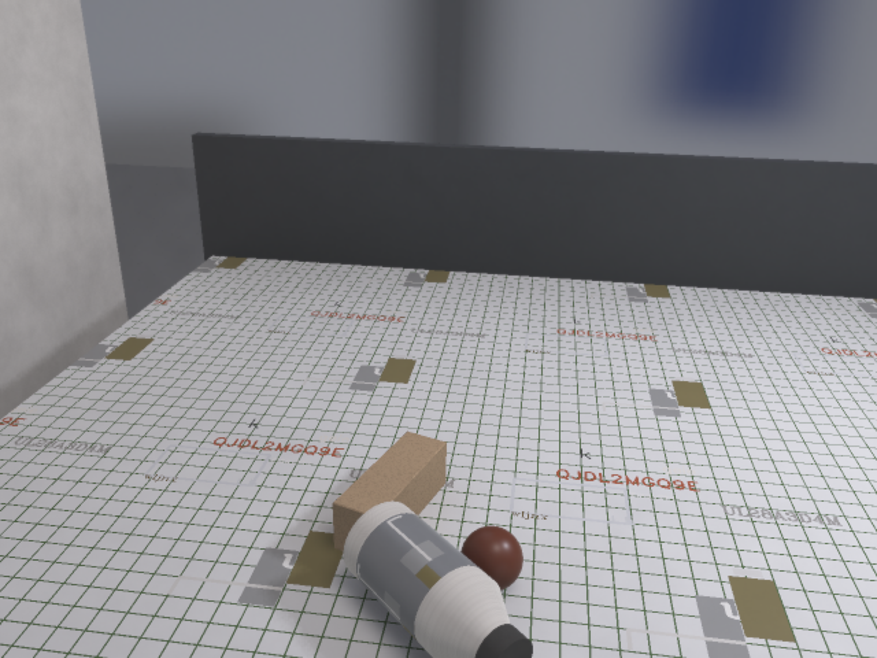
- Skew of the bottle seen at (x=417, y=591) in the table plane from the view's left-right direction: 52°
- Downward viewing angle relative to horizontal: 24°
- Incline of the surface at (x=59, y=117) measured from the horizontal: 90°
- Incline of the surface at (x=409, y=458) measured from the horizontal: 0°
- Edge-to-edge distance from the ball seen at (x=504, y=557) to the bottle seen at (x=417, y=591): 0.005 meters
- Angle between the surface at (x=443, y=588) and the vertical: 64°
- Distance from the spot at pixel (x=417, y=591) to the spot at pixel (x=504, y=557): 0.069 meters
